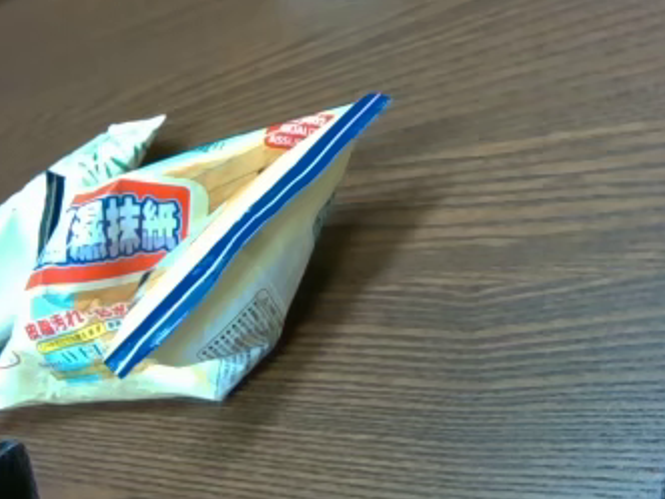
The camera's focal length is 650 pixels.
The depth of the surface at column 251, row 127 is 0.383 metres.
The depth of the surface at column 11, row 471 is 0.090 metres.
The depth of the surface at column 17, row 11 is 0.747 metres.
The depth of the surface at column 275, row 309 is 0.255 metres.
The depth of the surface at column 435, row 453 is 0.218 metres.
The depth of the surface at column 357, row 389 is 0.247 metres.
